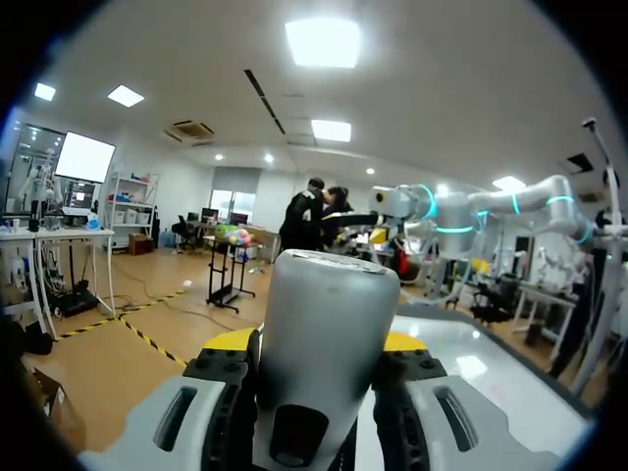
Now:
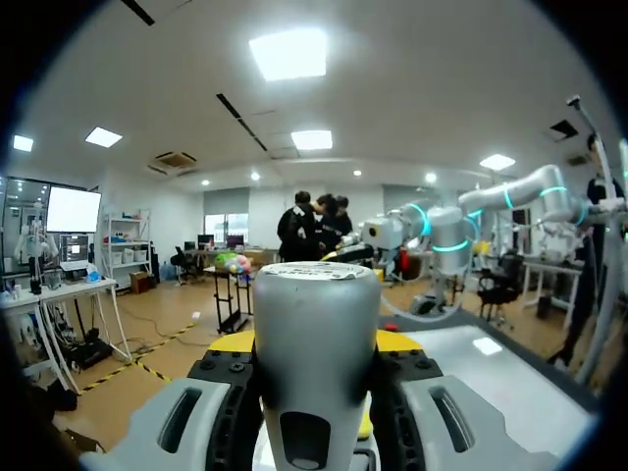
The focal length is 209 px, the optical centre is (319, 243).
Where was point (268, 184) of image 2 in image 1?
[280, 169]
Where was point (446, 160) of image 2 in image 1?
[460, 173]
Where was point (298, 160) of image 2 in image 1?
[314, 149]
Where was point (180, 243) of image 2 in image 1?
[183, 213]
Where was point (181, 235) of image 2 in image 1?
[185, 205]
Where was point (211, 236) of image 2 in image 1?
[216, 211]
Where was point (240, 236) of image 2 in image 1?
[245, 216]
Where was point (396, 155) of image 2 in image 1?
[412, 160]
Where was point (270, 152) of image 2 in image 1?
[287, 136]
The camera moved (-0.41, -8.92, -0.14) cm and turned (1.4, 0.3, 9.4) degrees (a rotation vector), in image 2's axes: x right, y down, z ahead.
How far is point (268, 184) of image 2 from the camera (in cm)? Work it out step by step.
Match in image 1: (280, 169)
Lens distortion: small
Without the rotation = (280, 169) rotated by (-1.4, -0.3, -9.4) degrees = (268, 182)
Disparity in y = 182 − 184 = -2 px, too small to triangulate
Estimated depth ≈ 492.3 cm
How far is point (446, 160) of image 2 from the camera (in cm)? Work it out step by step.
Match in image 1: (460, 173)
Lens distortion: too large to triangulate
Estimated depth ≈ 335.5 cm
